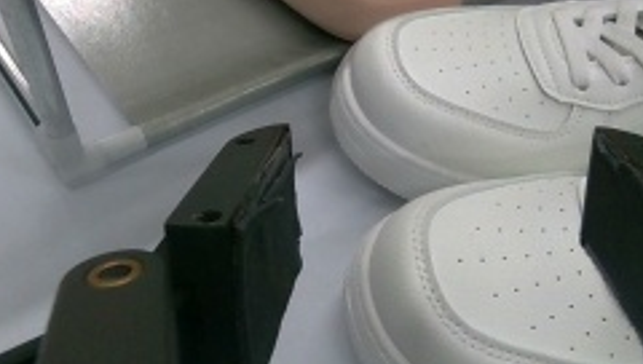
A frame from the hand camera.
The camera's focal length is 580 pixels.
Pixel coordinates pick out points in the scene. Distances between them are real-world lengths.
how far the point at <405, 298> from the point at <604, 70>
Reply in plain English.
Straight-line distance, the point at <405, 298> to the point at <604, 70>: 132 mm.
The point at <384, 298> — depth? Use a full sentence.
From where the picture was taken, the point at <384, 298> is about 186 mm away.
which of the point at <488, 266> and the point at <76, 226> does the camera see from farther away
Use a full sentence.
Of the point at <488, 266> and the point at <76, 226>, the more distant from the viewpoint is the point at <76, 226>.
Length of the straight line joining the point at <12, 212> and the point at <6, 199>? Use a full sentence.
The 3D distance between the point at <12, 212> and the point at <6, 199> comes to 7 mm.
Compute the depth of the point at <12, 212> in camera coordinates. Tell me briefly.
The depth of the point at <12, 212> is 240 mm.
